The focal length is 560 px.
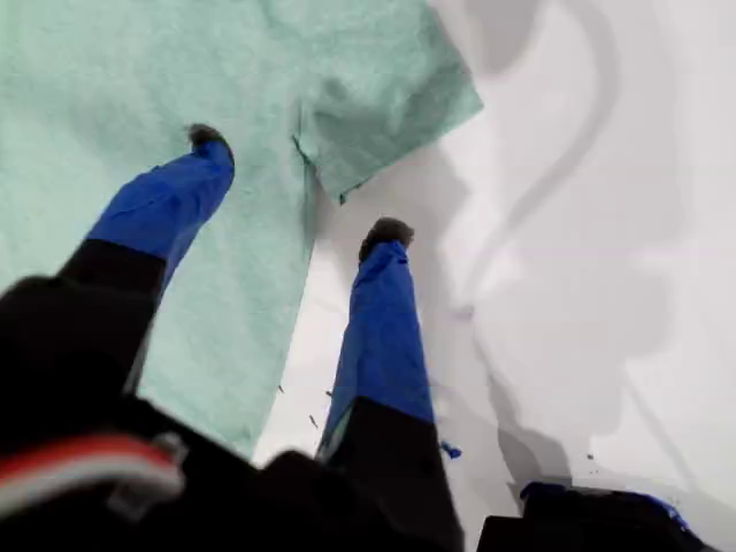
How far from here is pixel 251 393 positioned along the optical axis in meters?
0.347

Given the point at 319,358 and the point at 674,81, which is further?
the point at 319,358

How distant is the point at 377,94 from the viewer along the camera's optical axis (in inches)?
10.16

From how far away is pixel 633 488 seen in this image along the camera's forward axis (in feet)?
0.922

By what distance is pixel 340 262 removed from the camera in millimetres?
304

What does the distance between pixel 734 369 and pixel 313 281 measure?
0.206m

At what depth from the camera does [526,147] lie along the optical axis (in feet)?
0.842

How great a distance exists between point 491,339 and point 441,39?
0.475ft

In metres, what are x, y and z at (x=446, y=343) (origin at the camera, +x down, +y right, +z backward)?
(0.035, 0.043, -0.295)

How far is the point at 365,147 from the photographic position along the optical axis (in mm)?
274

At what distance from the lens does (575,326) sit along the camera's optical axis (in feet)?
0.889

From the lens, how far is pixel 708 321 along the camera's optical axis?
0.825 feet

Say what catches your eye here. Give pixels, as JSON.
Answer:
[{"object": "tshirt", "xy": [138, 92]}]

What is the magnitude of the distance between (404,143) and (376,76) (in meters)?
0.033

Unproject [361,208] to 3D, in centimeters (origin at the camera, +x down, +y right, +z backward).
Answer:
(-3.5, -0.2, -29.2)

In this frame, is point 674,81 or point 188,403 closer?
point 674,81

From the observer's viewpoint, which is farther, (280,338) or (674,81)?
(280,338)

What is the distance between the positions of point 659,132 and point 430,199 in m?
0.102
